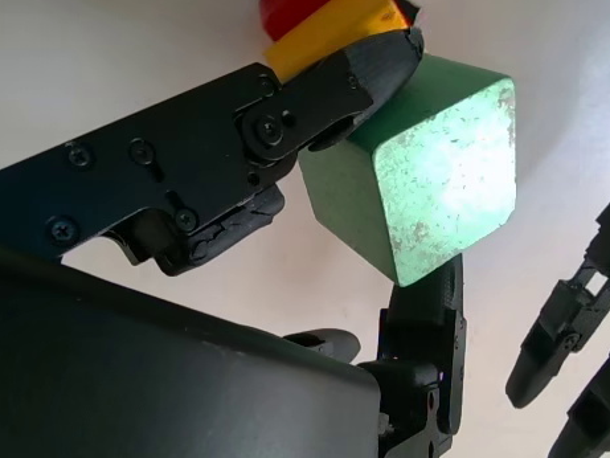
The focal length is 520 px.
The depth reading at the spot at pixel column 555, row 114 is 29.6cm.
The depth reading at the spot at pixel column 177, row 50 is 26.1cm.
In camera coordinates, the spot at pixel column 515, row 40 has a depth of 27.1cm.
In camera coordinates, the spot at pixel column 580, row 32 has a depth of 27.2cm.
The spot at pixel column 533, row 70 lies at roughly 28.1cm from the camera.
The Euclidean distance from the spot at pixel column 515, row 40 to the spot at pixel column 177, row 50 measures 17.4cm.
